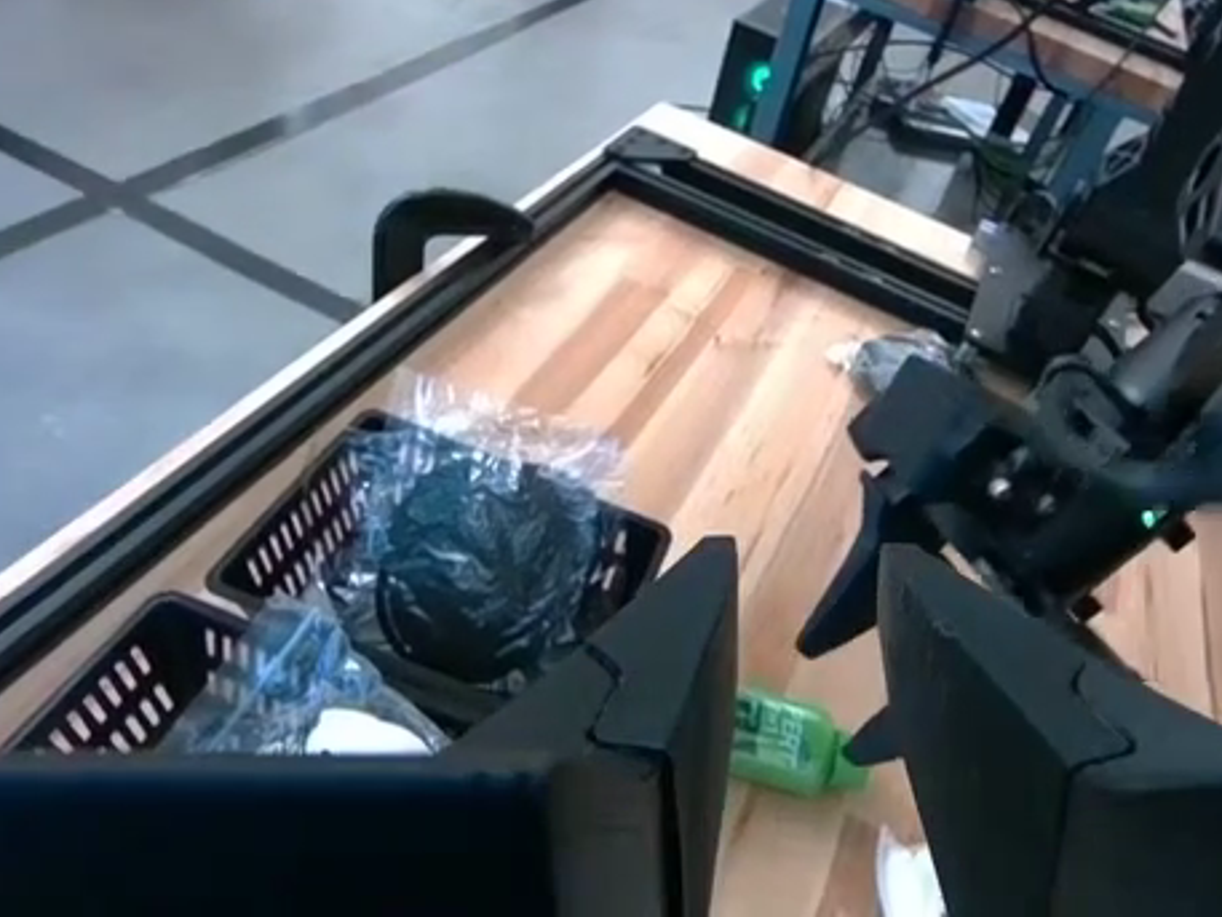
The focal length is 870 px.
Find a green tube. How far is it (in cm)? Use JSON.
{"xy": [787, 744], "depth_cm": 37.1}
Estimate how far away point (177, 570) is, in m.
0.38
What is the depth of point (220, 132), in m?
2.20
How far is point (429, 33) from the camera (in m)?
2.93
